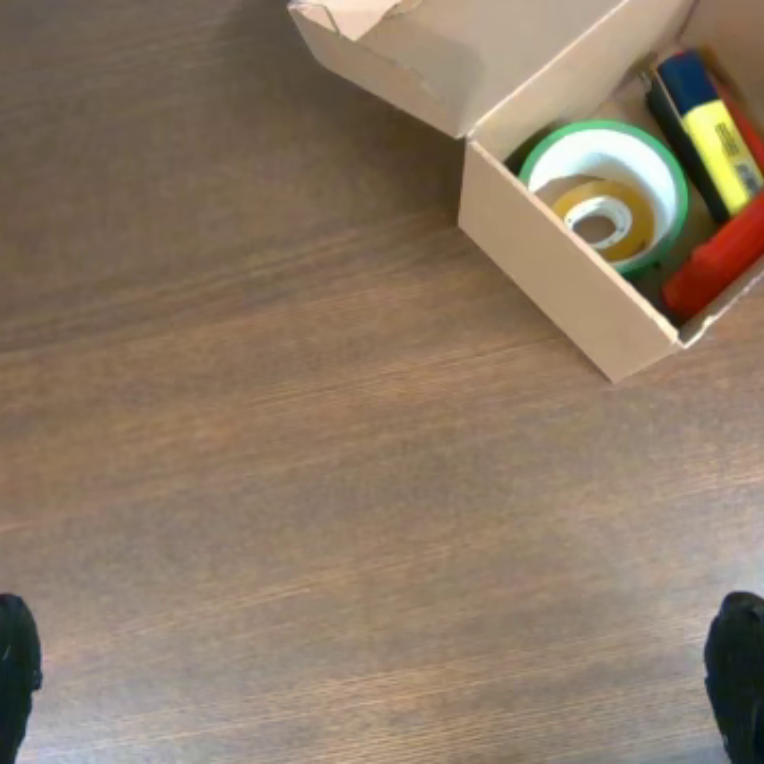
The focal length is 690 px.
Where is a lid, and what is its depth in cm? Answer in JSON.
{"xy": [442, 56], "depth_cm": 34.2}
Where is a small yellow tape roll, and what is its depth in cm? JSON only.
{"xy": [605, 200], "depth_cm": 40.0}
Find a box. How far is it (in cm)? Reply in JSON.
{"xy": [501, 66], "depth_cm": 32.9}
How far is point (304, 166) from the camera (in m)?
0.439
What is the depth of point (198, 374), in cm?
41.8
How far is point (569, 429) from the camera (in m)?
0.398
